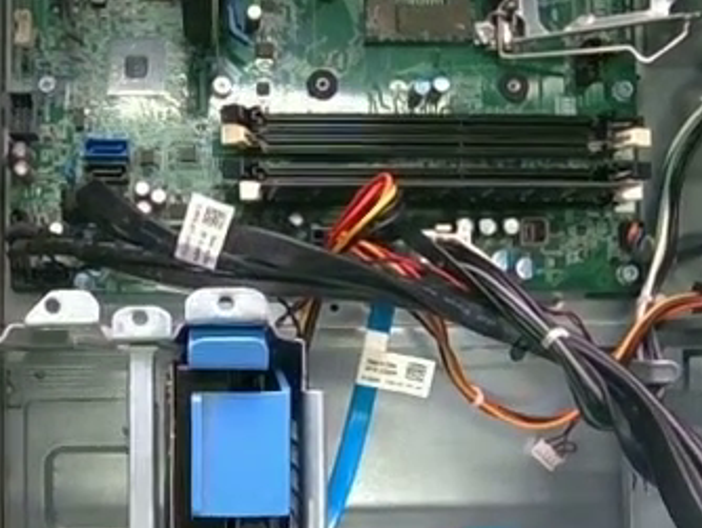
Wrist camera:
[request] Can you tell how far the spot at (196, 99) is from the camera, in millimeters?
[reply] The depth is 318mm.
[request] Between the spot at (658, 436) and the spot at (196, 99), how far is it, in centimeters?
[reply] Straight line: 19.6cm.
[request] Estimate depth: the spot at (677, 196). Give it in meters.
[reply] Estimated at 0.348m.
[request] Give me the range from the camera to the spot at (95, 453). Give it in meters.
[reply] Approximately 0.310m.
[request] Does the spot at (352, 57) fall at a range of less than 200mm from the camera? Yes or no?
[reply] No
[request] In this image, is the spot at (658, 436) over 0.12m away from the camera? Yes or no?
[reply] Yes
